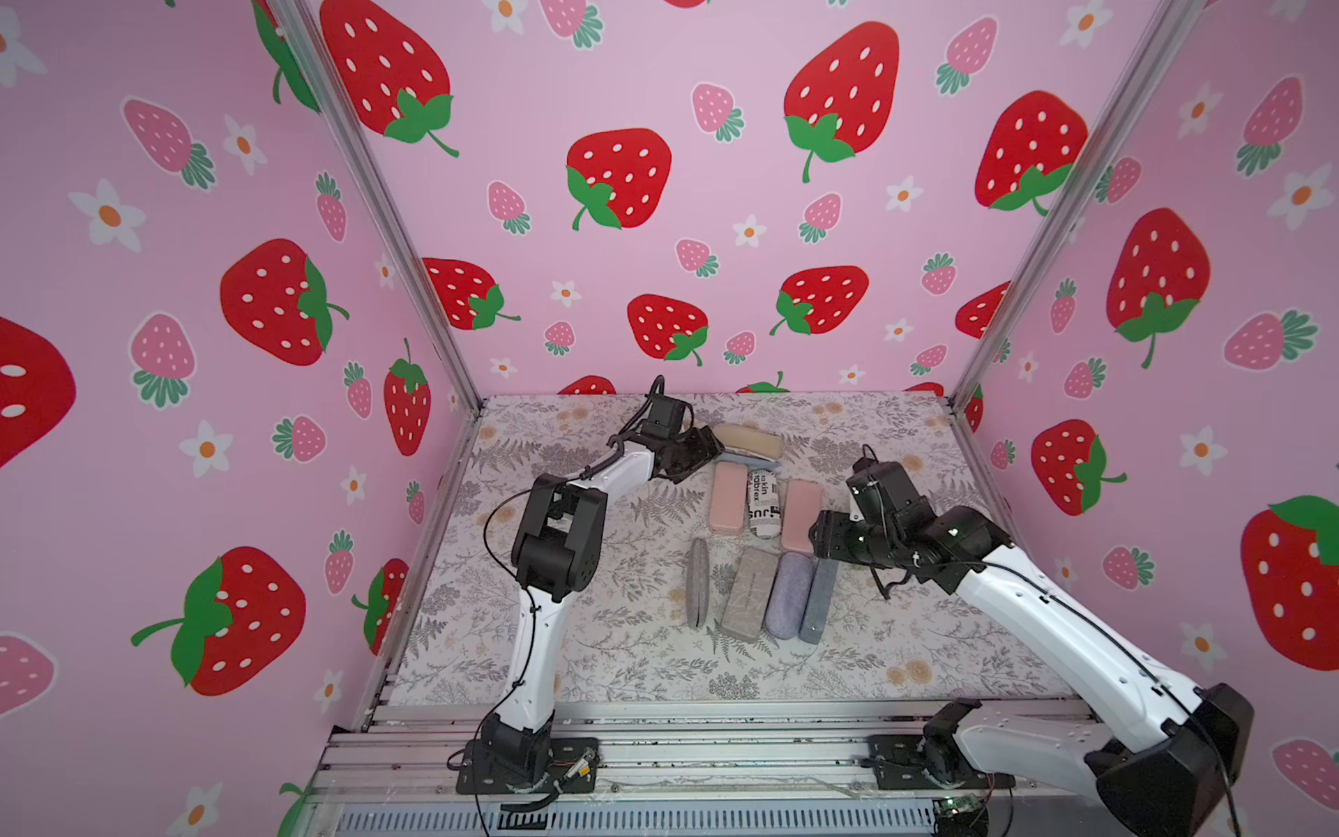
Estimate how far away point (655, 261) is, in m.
0.998
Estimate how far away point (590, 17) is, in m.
0.719
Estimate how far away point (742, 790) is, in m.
0.743
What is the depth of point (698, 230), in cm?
95.3
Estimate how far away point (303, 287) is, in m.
0.729
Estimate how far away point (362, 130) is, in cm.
80.8
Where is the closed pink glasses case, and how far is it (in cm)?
(729, 488), 106.2 cm
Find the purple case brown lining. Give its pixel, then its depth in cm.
(792, 585), 90.3 cm
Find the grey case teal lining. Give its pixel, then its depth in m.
(745, 605), 0.878 m
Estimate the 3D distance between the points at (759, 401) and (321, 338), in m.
0.866
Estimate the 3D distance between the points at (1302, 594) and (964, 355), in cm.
71.6
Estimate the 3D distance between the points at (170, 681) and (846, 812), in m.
0.842
